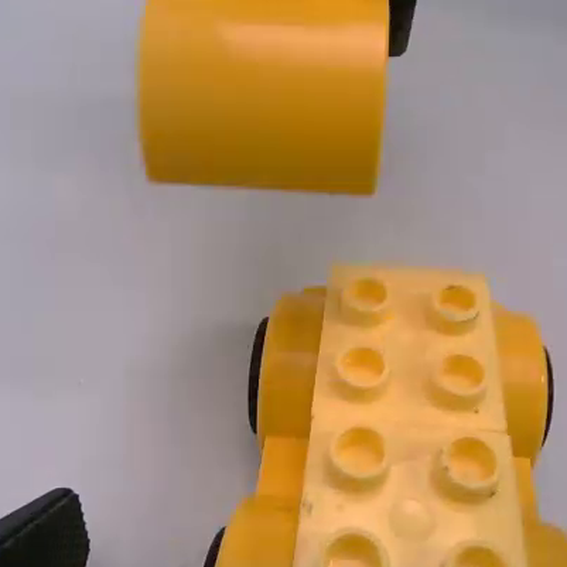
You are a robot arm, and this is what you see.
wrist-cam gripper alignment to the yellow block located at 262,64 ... Left by 1 centimetre / up by 7 centimetres.
